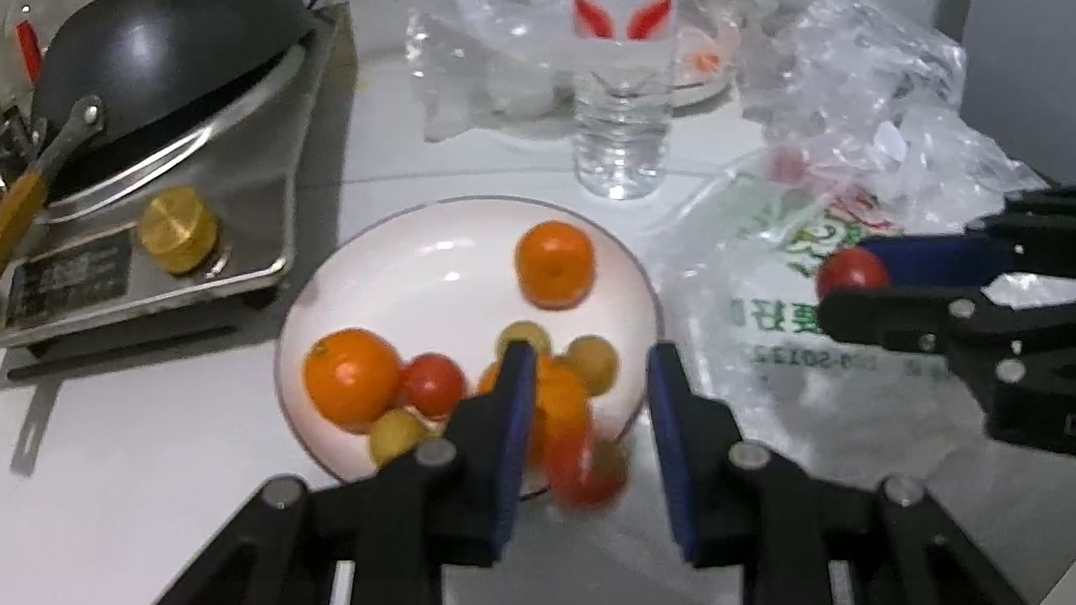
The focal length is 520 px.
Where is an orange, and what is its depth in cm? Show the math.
Location: (556, 258)
Edges: (555, 221), (555, 309)
Apparent span = 309 − 221 = 88 px
Actual span ≈ 4.2 cm
Distance from the camera = focal length × actual span / apparent span = 520 × 4.2 / 88 = 24.8 cm
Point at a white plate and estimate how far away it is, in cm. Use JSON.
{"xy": [430, 276], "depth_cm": 27.0}
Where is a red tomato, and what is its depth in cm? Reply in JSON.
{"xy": [434, 383], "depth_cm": 19.3}
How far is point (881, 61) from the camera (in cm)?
29.1
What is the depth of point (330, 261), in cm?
24.6
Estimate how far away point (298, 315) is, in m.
0.22
